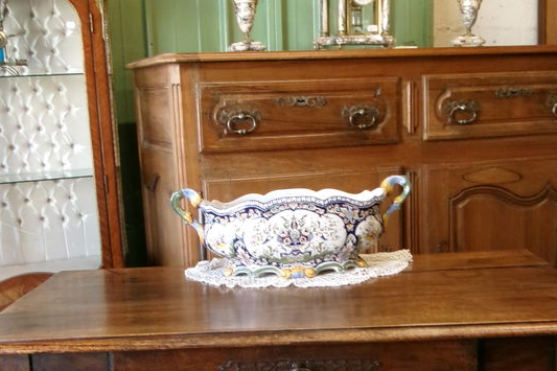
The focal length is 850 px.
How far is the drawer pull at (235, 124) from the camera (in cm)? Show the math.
Opposite edges: (216, 122), (259, 122)
Real size ≈ 12.3 cm
Size in pixels = 259 - 216 = 43 px
Distance from the camera = focal length * real size / size in pixels = 850 * 12.3 / 43 = 243.1 cm
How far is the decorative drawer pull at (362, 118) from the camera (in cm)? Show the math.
Opposite edges: (342, 116), (381, 116)
Real size ≈ 11.7 cm
Size in pixels = 381 - 342 = 39 px
Distance from the camera = focal length * real size / size in pixels = 850 * 11.7 / 39 = 255.0 cm
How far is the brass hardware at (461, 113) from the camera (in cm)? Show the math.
Opposite edges: (447, 113), (479, 113)
Real size ≈ 10.2 cm
Size in pixels = 479 - 447 = 32 px
Distance from the camera = focal length * real size / size in pixels = 850 * 10.2 / 32 = 270.9 cm
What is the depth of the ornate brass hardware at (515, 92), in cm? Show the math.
Opposite edges: (491, 93), (539, 93)
Real size ≈ 15.0 cm
Size in pixels = 539 - 491 = 48 px
Distance from the camera = focal length * real size / size in pixels = 850 * 15.0 / 48 = 265.6 cm
